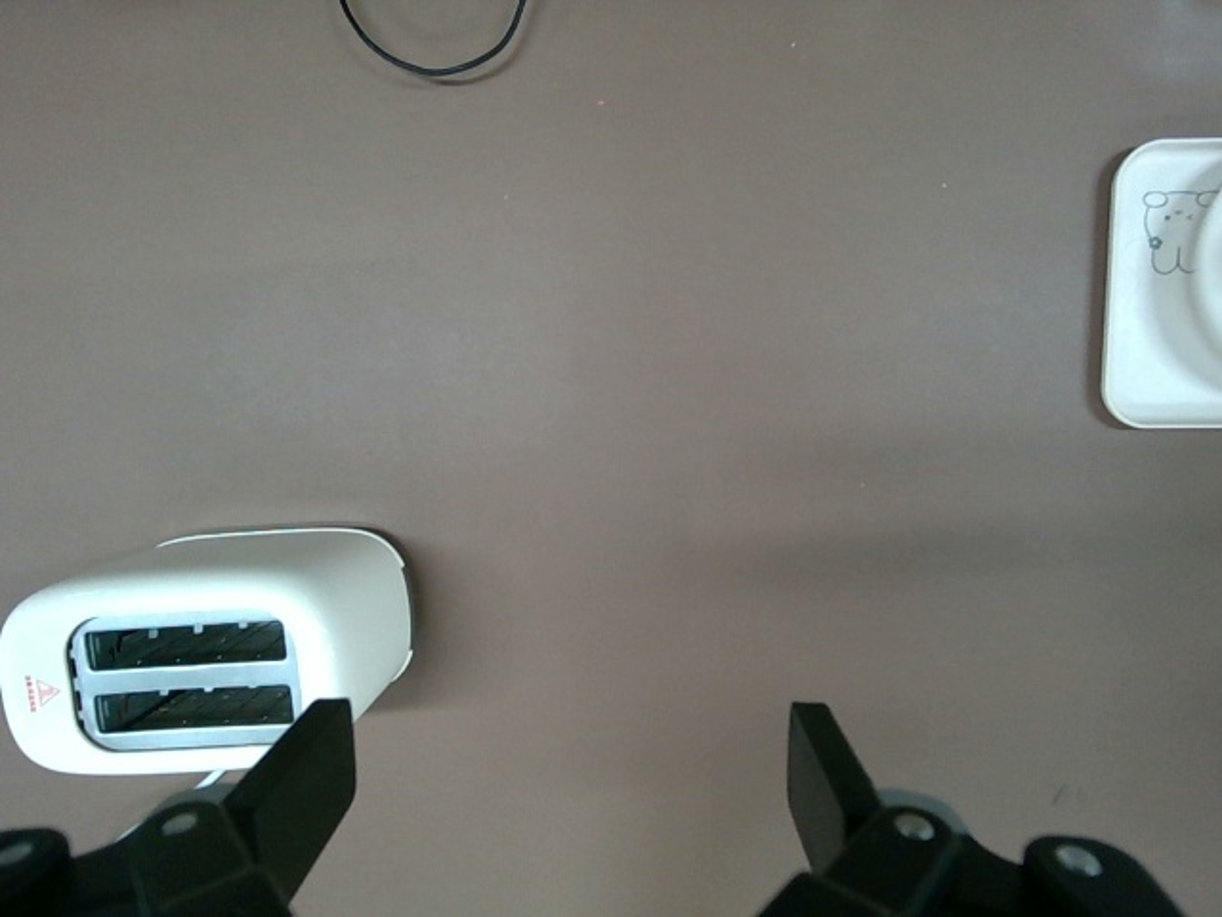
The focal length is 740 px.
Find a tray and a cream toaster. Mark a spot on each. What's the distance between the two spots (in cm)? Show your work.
Tray: pixel (1154, 287), depth ≈ 57.4 cm
Cream toaster: pixel (210, 652), depth ≈ 49.4 cm
Offset in the image plane ≈ 74.3 cm
Depth offset = 57.4 − 49.4 = 8.0 cm
Distance = √(offset in the image plane² + depth offset²) = √(74.3² + 8.0²) = 74.7 cm
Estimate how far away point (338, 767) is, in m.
0.144
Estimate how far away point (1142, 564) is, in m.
0.601
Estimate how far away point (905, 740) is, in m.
0.619
